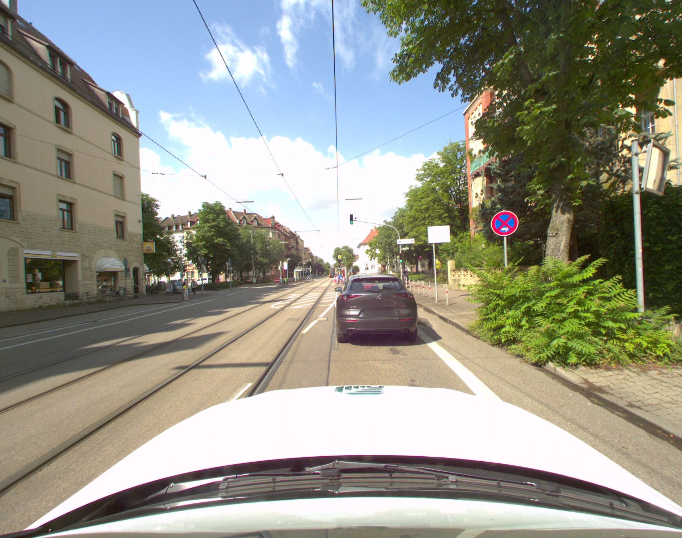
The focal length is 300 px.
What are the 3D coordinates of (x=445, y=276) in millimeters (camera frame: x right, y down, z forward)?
(7989, 546, 22534)

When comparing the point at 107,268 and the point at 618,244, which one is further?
the point at 107,268

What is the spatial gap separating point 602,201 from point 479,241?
44.9ft

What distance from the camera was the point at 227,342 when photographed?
719cm

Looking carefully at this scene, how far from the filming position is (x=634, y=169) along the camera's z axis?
4.61 metres

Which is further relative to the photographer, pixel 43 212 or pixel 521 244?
pixel 43 212

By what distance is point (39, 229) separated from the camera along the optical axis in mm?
19647

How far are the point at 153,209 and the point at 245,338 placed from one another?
45.8 metres

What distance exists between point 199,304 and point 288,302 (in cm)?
747

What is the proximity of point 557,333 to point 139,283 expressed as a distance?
32.7 m

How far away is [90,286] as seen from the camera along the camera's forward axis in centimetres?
2325

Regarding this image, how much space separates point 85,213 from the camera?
75.9 ft

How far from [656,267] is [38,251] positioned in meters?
28.8

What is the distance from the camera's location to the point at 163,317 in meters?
13.9

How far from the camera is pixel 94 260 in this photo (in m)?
23.8

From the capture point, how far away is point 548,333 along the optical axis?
15.4 ft

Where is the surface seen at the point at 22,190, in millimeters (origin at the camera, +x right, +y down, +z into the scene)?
(-18655, -4524, 18804)

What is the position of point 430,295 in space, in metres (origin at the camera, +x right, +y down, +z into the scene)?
(5.09, 1.50, 16.82)

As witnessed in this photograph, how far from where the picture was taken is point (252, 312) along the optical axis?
1309cm

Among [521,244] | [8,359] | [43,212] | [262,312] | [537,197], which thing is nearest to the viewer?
[537,197]

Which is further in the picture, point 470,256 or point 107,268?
point 107,268

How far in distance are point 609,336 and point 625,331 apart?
0.27 m

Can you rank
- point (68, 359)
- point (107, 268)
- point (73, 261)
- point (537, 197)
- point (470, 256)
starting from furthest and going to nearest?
point (107, 268)
point (73, 261)
point (470, 256)
point (68, 359)
point (537, 197)
